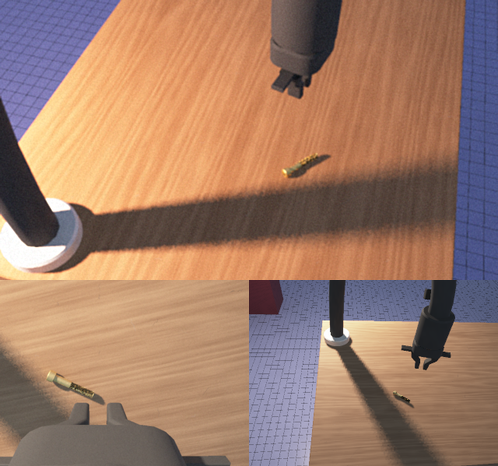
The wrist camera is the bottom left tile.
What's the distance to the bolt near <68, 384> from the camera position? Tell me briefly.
Somewhere near 25.7 centimeters.
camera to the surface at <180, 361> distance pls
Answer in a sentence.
The surface at <180, 361> sits about 27.0 centimeters away.
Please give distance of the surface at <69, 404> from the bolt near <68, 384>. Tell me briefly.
Estimated: 3.1 centimeters.
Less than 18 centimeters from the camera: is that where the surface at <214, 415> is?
No.
